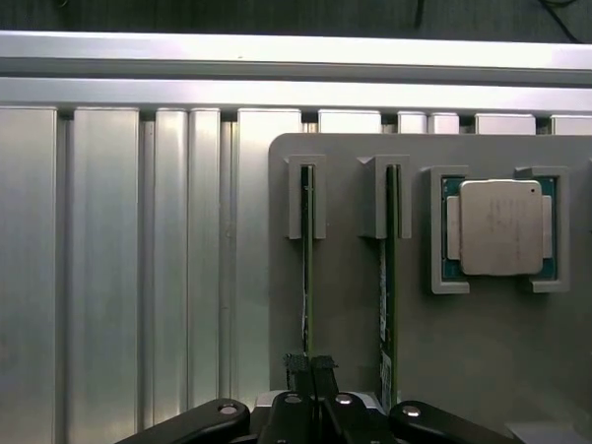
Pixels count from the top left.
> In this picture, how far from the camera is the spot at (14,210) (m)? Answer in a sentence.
From the viewpoint of this photo, the spot at (14,210) is 0.18 m away.
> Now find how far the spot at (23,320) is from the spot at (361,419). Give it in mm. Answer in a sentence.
The estimated distance from the spot at (23,320) to the spot at (361,419) is 172 mm.
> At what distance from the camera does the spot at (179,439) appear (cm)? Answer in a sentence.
Relative to the camera, the spot at (179,439) sits at a depth of 9 cm.
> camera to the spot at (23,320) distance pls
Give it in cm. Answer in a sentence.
Along the camera's viewing axis, the spot at (23,320) is 18 cm out.
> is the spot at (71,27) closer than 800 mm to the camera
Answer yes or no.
No.
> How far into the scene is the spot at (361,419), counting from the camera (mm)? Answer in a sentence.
Looking through the camera, the spot at (361,419) is about 97 mm away.
